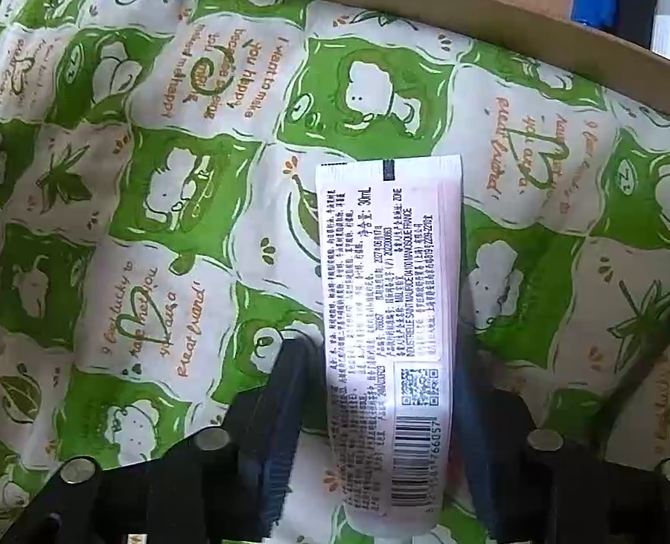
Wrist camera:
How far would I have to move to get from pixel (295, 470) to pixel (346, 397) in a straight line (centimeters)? 3 cm.
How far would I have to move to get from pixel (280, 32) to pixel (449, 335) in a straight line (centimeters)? 10 cm.
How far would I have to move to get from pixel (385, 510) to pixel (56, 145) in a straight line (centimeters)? 15 cm.
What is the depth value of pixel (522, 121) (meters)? 0.11 m.
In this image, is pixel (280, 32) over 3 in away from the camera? Yep.
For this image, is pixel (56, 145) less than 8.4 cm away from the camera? Nope.
